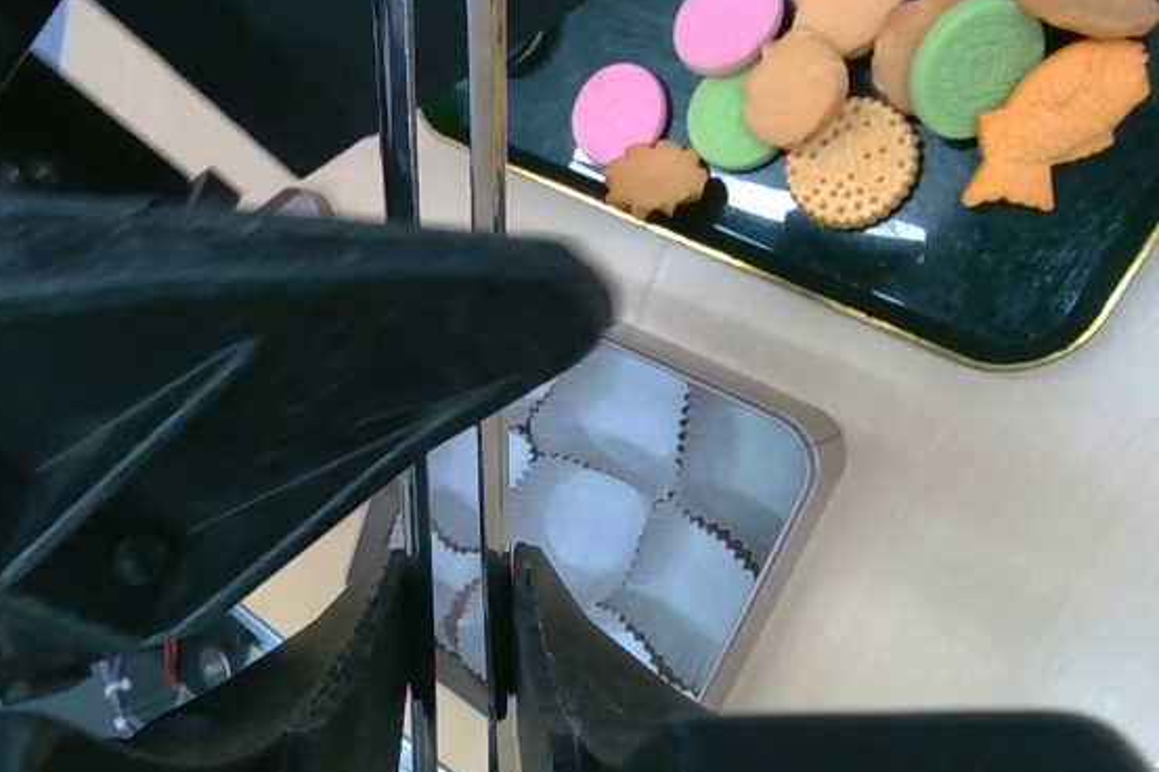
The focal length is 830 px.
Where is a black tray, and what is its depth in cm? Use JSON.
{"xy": [994, 284], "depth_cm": 29.8}
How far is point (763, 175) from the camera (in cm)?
33.9
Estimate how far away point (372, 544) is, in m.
0.45
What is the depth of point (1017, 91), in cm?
27.3
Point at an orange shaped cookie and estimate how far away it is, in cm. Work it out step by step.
Position in the image: (1063, 114)
Edges: (1015, 91), (1088, 157)
Span in pixels = √((1088 − 1015)² + (157 − 91)²) = 98 px
Physical span ≈ 3.3 cm
Distance = focal length × physical span / span in pixels = 830 × 3.3 / 98 = 27.9 cm
